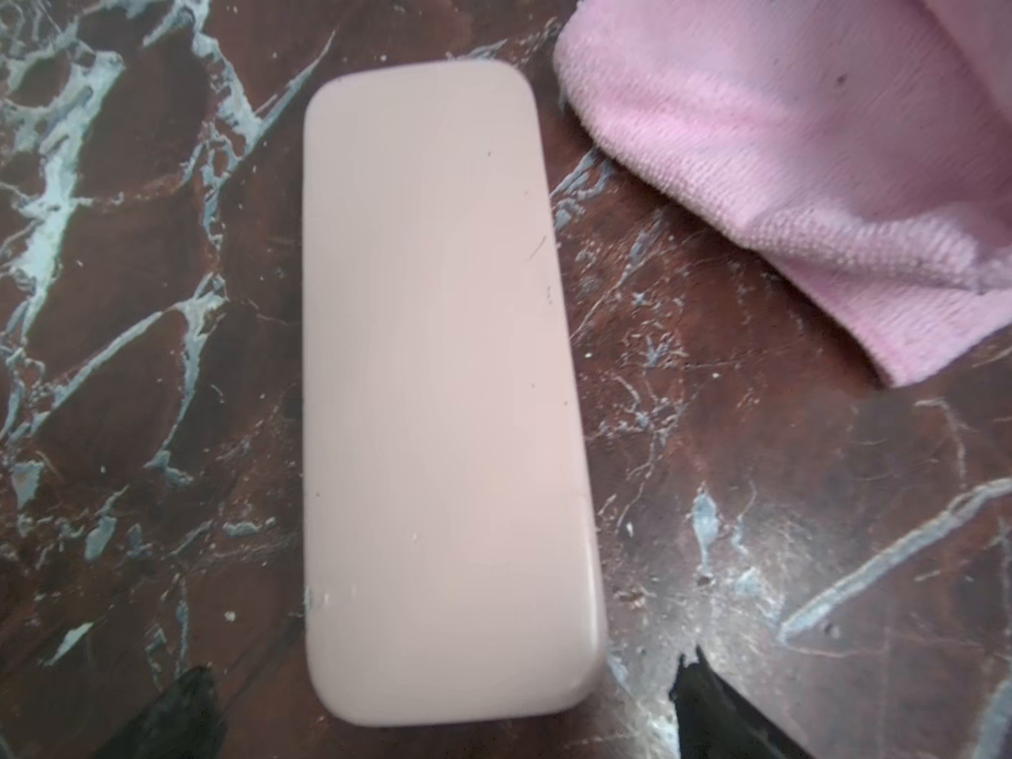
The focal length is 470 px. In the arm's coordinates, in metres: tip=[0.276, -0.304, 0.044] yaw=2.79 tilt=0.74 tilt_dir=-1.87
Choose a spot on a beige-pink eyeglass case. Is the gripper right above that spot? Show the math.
Beige-pink eyeglass case: pixel (453, 564)
Going straight down, the gripper lands at: (447, 676)
Gap right in the picture: about 0.002 m
Gap up in the picture: about 0.021 m
Picture right, in the arm's axes = (cos(yaw), sin(yaw)) = (cos(2.79), sin(2.79)) = (-0.939, 0.344)
Picture up, in the arm's axes = (-sin(yaw), cos(yaw)) = (-0.344, -0.939)
Move = gap right * picture right + gap up * picture up = 0.002 * (-0.939, 0.344) + 0.021 * (-0.344, -0.939) = (-0.009, -0.019) m
Target = tip + move = (0.276, -0.304) + (-0.009, -0.019) = (0.267, -0.323) m
Length of the move = sqrt((-0.009)^2 + (-0.019)^2) = 0.021 m
Lined up (within 0.02 m)? 0.021 >= 0.02, so no
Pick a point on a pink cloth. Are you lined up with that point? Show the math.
Pink cloth: pixel (868, 164)
Going straight down, the gripper lands at: (447, 676)
Gap right in the picture: about 0.135 m
Gap up in the picture: about 0.135 m
Picture right, in the arm's axes = (cos(yaw), sin(yaw)) = (cos(2.79), sin(2.79)) = (-0.939, 0.344)
Picture up, in the arm's axes = (-sin(yaw), cos(yaw)) = (-0.344, -0.939)
Move = gap right * picture right + gap up * picture up = 0.135 * (-0.939, 0.344) + 0.135 * (-0.344, -0.939) = (-0.173, -0.080) m
Target = tip + move = (0.276, -0.304) + (-0.173, -0.080) = (0.103, -0.384) m
Length of the move = sqrt((-0.173)^2 + (-0.080)^2) = 0.191 m
Lined up (within 0.02 m)? 0.191 >= 0.02, so no
